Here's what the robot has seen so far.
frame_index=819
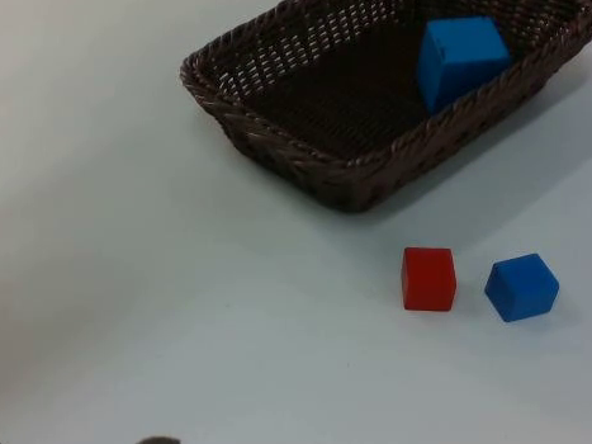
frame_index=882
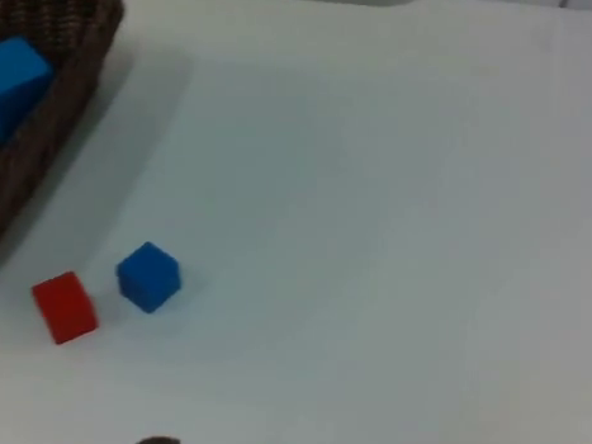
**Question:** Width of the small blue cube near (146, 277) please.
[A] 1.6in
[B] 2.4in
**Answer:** [A]

